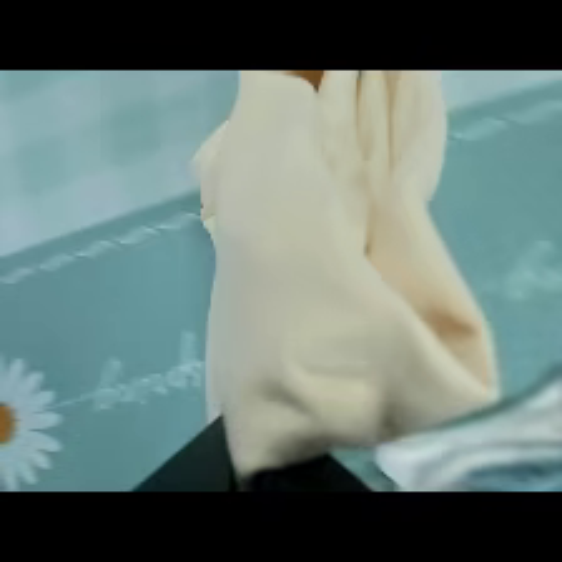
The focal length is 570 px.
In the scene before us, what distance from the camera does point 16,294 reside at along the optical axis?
47.9 cm

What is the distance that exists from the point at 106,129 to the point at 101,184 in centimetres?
4.2

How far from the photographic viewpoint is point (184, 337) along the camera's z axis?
454 millimetres

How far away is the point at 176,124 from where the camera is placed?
17.10 inches

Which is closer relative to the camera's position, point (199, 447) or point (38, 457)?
point (199, 447)

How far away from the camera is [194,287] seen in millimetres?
450

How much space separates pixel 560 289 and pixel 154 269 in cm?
29.5

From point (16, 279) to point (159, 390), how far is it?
15.1cm

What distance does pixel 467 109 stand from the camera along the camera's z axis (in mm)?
389

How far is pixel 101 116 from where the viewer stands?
44.6cm

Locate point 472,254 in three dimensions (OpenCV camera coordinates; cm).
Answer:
(16.0, -4.0, 40.4)

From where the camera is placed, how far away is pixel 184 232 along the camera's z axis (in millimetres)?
446

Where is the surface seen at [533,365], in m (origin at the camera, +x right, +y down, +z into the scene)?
(0.203, 0.037, 0.405)

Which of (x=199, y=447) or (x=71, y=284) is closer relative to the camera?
(x=199, y=447)

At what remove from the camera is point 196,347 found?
0.453m

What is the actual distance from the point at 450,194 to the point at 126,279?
251mm

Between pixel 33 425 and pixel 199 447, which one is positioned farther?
pixel 33 425

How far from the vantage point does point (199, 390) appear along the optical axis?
46.1 centimetres

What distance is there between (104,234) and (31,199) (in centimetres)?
6.8

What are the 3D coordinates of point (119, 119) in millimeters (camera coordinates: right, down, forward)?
(-96, -149, 443)

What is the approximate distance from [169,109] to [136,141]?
3.5 cm
